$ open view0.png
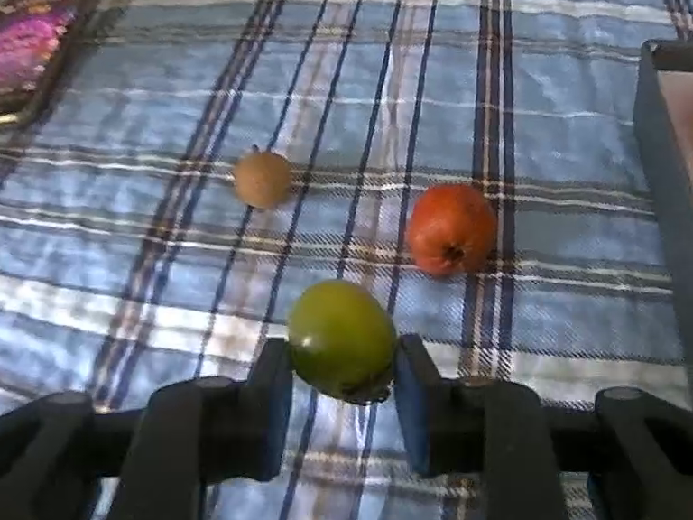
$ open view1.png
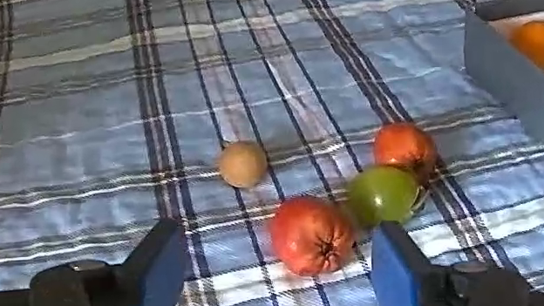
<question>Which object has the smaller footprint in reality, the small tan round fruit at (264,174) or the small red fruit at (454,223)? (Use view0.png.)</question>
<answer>The small tan round fruit.</answer>
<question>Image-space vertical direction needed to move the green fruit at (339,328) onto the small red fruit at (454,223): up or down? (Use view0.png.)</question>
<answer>Up.</answer>
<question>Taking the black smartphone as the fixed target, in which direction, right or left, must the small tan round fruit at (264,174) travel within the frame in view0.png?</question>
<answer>Left.</answer>
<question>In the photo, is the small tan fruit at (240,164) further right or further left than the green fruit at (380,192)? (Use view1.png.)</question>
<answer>Left.</answer>
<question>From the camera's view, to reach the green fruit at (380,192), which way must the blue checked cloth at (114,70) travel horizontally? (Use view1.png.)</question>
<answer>Right.</answer>
